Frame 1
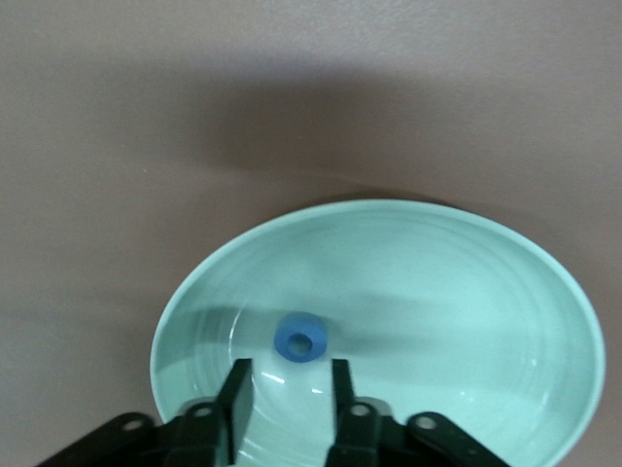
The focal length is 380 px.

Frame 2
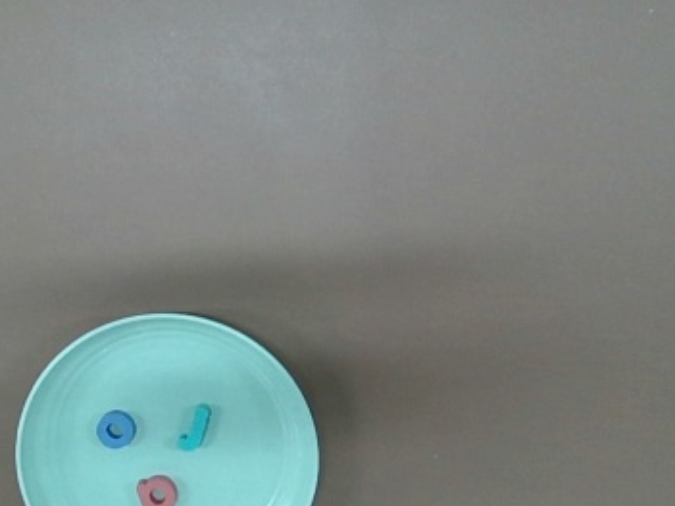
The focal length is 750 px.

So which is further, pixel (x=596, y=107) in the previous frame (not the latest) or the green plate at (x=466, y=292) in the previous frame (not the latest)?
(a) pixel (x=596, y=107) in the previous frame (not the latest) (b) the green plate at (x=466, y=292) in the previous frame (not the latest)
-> b
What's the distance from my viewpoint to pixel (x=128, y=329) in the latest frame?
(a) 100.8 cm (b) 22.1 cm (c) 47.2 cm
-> c
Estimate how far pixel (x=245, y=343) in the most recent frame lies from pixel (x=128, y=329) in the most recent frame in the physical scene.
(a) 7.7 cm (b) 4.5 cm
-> a
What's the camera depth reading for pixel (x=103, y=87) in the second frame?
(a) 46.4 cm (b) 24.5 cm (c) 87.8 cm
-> a
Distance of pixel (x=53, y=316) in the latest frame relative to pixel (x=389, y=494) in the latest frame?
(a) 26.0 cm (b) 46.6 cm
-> a
